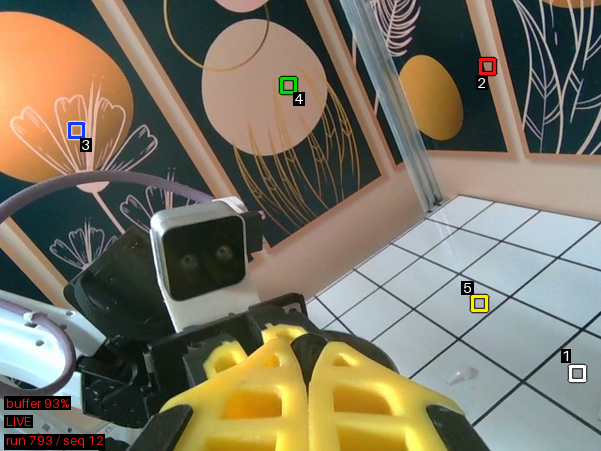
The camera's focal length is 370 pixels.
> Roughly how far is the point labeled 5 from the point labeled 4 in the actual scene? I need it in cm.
Approximately 53.2 centimeters
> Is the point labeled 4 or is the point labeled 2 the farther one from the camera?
The point labeled 4
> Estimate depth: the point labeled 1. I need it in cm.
Approximately 39.8 centimeters
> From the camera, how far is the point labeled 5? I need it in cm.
Approximately 54.4 centimeters
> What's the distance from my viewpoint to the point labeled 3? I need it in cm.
Approximately 63.0 centimeters
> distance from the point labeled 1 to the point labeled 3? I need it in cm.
Approximately 79.3 centimeters
